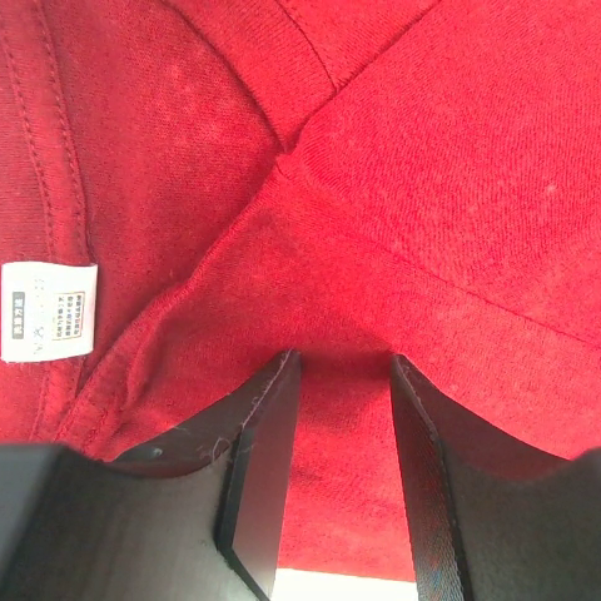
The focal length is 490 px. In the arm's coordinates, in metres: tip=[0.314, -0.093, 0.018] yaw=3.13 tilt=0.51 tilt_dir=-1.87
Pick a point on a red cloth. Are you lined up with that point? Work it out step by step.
Red cloth: at (500, 193)
Spot straight below the gripper: (339, 362)
Gap right in the picture ≈ 0.044 m
Gap up in the picture ≈ 0.051 m
Picture right, in the arm's axes = (cos(yaw), sin(yaw)) = (cos(3.13), sin(3.13)) = (-1.000, 0.012)
Picture up, in the arm's axes = (-sin(yaw), cos(yaw)) = (-0.012, -1.000)
Move = gap right × picture right + gap up × picture up = 0.044 × (-1.000, 0.012) + 0.051 × (-0.012, -1.000) = (-0.045, -0.050) m
Target = tip + move = (0.314, -0.093) + (-0.045, -0.050) = (0.269, -0.143) m
Length of the move = √((-0.045)² + (-0.050)²) = 0.067 m
Lined up (within 0.02 m)? 0.067 ≥ 0.02, so no
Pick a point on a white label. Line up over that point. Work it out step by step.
White label: at (46, 297)
Spot straight below the gripper: (339, 362)
Gap right in the picture ≈ -0.078 m
Gap up in the picture ≈ 0.026 m
Picture right, in the arm's axes = (cos(yaw), sin(yaw)) = (cos(3.13), sin(3.13)) = (-1.000, 0.012)
Picture up, in the arm's axes = (-sin(yaw), cos(yaw)) = (-0.012, -1.000)
Move = gap right × picture right + gap up × picture up = -0.078 × (-1.000, 0.012) + 0.026 × (-0.012, -1.000) = (0.078, -0.027) m
Target = tip + move = (0.314, -0.093) + (0.078, -0.027) = (0.392, -0.120) m
Length of the move = √(0.078² + (-0.027)²) = 0.083 m
Lined up to begin with (within 0.02 m)? 0.083 ≥ 0.02, so no
